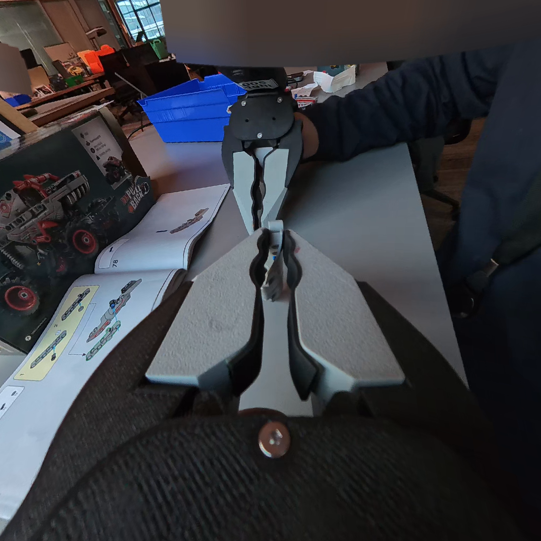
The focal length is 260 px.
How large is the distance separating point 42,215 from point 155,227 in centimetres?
12.1

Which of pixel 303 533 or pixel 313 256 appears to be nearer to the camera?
pixel 303 533

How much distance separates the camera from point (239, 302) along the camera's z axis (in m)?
0.087

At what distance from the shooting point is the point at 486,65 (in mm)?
276

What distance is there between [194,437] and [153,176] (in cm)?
57.1

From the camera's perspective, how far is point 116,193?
1.165 feet

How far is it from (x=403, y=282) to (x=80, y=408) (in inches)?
8.59

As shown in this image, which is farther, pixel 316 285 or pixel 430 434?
pixel 316 285

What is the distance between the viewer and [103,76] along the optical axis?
3.936 meters

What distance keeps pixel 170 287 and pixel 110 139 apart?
0.787 ft

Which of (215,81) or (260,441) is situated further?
(215,81)

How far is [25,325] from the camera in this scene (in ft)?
0.836

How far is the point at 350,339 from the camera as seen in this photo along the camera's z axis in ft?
0.244

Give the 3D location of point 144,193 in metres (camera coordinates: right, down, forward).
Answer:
(-0.192, -0.118, 0.401)

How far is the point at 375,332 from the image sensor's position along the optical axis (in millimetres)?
76

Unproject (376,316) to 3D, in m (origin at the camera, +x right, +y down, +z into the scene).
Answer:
(0.033, 0.014, 0.081)

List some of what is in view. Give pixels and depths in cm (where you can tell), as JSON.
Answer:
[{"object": "lego box", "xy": [43, 221], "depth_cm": 27.0}, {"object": "grey lego beam assembly", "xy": [273, 265]}]

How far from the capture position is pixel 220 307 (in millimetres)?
86
